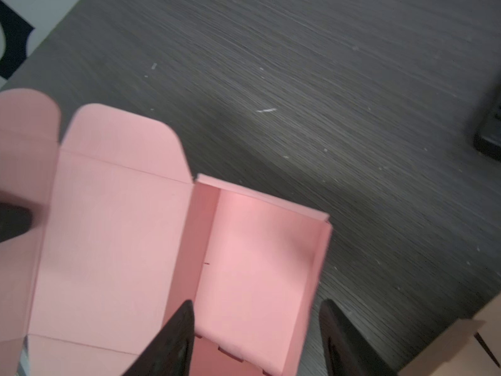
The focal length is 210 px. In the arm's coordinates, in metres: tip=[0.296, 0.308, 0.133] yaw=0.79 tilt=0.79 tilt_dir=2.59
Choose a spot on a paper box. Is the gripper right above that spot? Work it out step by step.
Paper box: pixel (141, 239)
Where the gripper would land: (283, 283)
Error right in the picture ≈ -0.100 m
Error up in the picture ≈ 0.034 m
Picture right, in the arm's axes = (cos(yaw), sin(yaw)) = (cos(0.79), sin(0.79)) = (0.704, 0.710)
Picture up, in the arm's axes = (-sin(yaw), cos(yaw)) = (-0.710, 0.704)
Move = error right × picture right + error up × picture up = -0.100 × (0.704, 0.710) + 0.034 × (-0.710, 0.704) = (-0.095, -0.047) m
Target = tip + move = (0.296, 0.308) + (-0.095, -0.047) = (0.201, 0.261) m
Length of the move = √((-0.095)² + (-0.047)²) = 0.106 m
Lined up (within 0.02 m)? 0.106 ≥ 0.02, so no
